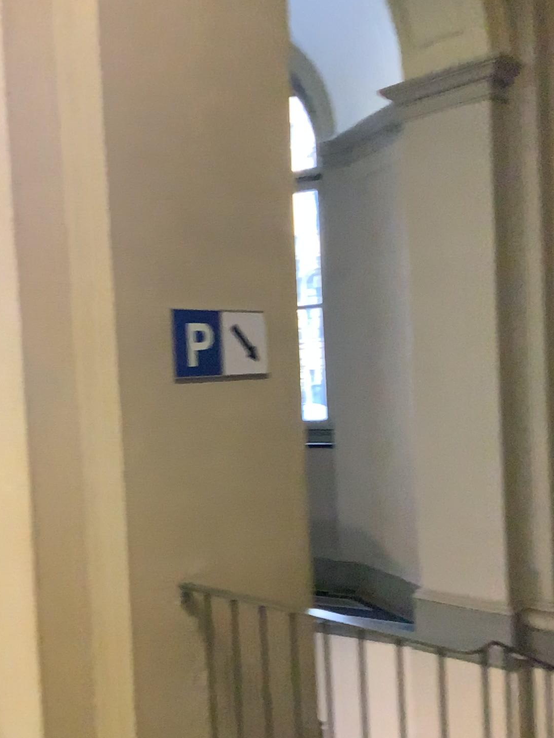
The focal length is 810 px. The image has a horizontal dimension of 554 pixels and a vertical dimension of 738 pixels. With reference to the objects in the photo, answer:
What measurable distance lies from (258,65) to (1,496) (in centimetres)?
166

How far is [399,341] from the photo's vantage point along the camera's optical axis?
4873mm

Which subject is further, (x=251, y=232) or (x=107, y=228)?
(x=251, y=232)

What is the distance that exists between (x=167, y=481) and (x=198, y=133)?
109 cm

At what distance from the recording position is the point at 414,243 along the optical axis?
4702 mm

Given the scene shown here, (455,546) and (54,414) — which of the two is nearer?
(54,414)

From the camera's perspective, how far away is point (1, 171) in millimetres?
2216

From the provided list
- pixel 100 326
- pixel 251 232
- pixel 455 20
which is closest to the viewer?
pixel 100 326

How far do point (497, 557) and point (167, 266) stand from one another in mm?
2960

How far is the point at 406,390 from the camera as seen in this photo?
475 centimetres

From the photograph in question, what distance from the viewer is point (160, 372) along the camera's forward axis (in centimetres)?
240

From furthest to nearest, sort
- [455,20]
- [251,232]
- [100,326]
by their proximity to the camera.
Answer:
[455,20] > [251,232] > [100,326]

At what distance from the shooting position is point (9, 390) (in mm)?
2220

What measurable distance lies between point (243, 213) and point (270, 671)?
61.4 inches

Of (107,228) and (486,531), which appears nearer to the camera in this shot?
(107,228)

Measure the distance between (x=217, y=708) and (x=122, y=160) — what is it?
1.71 m

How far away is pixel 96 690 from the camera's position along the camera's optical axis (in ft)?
7.53

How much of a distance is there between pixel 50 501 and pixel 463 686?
3.12 meters

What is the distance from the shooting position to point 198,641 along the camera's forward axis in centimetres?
245

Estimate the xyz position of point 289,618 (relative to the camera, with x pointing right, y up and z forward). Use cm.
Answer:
(4, -88, 280)

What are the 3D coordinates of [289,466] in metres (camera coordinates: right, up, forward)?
(0.04, -0.34, 2.82)

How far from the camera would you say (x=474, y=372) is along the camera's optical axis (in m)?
4.53

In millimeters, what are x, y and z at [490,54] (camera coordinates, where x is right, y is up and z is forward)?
(1122, 1660, 4367)
